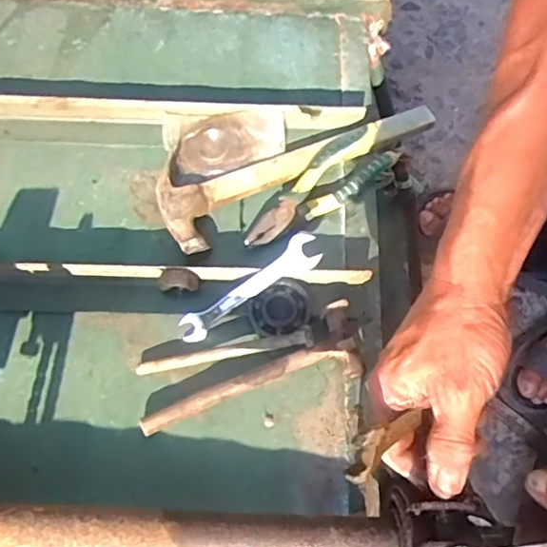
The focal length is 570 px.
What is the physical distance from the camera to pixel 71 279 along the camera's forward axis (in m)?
0.566

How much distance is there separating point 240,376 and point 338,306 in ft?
0.365

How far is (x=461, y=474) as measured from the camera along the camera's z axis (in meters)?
0.309

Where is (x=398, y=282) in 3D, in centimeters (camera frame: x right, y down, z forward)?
(19.3, 1.4, 88.7)

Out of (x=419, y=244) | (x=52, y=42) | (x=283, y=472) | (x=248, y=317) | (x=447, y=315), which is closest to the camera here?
(x=447, y=315)

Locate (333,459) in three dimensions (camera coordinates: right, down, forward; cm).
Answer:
(5.3, 16.4, 49.9)

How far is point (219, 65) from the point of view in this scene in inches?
27.94

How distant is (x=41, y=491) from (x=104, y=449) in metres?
0.059

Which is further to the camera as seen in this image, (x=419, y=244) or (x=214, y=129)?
(x=419, y=244)

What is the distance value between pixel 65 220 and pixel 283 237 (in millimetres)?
231

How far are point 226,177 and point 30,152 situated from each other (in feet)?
0.732

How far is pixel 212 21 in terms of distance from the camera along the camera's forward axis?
74.6 cm

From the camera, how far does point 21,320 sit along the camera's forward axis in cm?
55.3

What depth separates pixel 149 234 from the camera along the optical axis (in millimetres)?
604

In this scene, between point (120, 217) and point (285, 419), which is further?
point (120, 217)

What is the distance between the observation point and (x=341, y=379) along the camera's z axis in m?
0.535

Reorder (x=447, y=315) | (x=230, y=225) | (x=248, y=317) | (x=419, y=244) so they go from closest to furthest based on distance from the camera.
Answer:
(x=447, y=315)
(x=248, y=317)
(x=230, y=225)
(x=419, y=244)

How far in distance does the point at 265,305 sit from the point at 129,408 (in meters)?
0.157

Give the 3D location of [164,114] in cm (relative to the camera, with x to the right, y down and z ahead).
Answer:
(-12.2, -17.7, 65.5)

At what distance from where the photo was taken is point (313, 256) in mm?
547

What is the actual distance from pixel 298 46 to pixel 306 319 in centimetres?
37.1

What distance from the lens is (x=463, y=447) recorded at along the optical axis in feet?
1.013
